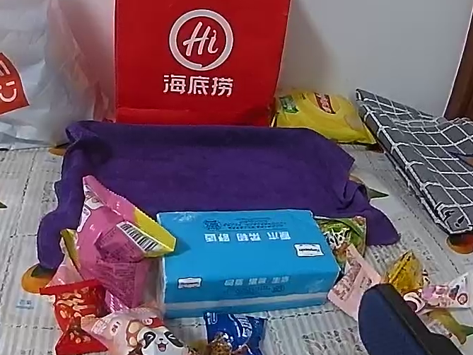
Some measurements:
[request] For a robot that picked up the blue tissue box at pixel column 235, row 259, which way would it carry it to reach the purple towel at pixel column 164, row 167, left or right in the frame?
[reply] left
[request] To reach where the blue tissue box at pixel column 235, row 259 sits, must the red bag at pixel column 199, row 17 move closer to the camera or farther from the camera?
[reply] closer
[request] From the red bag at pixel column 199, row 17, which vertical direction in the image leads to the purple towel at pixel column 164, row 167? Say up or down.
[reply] down
